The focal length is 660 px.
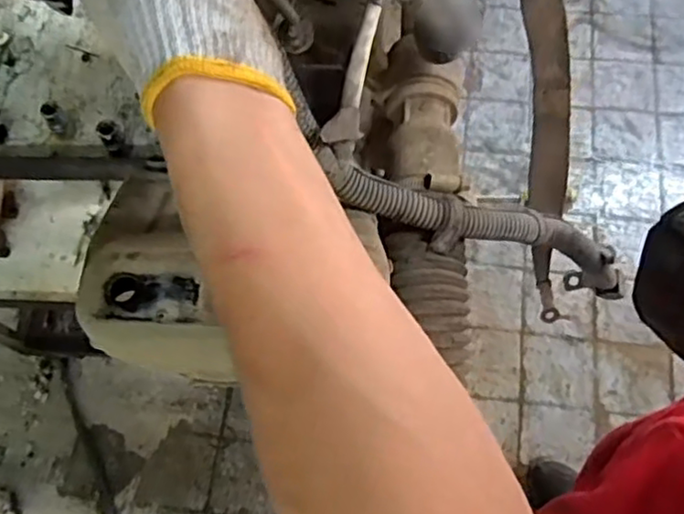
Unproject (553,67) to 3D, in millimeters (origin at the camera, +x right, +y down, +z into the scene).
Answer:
(139, -125, 446)

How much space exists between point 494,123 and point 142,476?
119.5cm

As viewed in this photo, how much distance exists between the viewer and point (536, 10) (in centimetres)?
42.3

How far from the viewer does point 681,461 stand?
448mm

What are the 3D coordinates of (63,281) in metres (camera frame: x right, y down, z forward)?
(-0.473, 0.042, 1.104)

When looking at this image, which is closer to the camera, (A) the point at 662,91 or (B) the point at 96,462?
(B) the point at 96,462

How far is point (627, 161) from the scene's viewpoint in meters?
1.659

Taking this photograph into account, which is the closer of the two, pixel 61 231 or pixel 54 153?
pixel 54 153

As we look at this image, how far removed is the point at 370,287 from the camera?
265 mm

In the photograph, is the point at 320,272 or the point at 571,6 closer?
the point at 320,272

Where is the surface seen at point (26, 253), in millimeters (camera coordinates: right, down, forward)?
(-549, -5, 1130)

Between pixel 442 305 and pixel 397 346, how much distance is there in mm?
166

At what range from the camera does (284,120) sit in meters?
0.282

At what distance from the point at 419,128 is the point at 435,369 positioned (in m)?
0.247

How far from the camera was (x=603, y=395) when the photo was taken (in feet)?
4.611

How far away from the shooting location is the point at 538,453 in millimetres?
1359

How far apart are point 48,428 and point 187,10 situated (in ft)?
4.559

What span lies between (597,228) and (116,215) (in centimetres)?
139.4

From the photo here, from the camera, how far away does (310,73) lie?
0.560 meters

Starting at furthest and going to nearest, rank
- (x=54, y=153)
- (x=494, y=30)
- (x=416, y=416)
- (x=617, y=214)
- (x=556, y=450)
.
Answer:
(x=494, y=30) → (x=617, y=214) → (x=556, y=450) → (x=54, y=153) → (x=416, y=416)

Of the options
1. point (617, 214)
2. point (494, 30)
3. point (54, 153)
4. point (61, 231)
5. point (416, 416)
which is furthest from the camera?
point (494, 30)

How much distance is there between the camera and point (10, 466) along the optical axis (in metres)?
1.394

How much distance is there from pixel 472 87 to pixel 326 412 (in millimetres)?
1642
